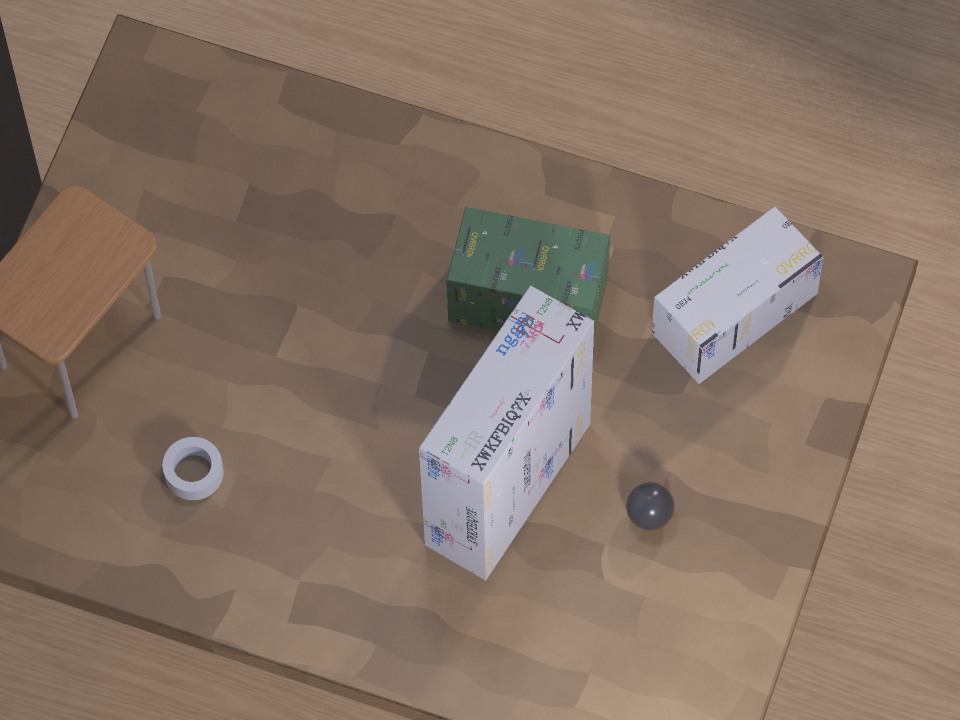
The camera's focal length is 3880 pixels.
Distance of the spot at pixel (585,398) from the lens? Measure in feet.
roughly 10.4 feet
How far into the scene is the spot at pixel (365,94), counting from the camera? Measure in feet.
roughly 11.0 feet
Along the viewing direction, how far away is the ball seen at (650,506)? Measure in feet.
roughly 10.4 feet
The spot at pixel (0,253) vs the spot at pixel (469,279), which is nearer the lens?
the spot at pixel (469,279)
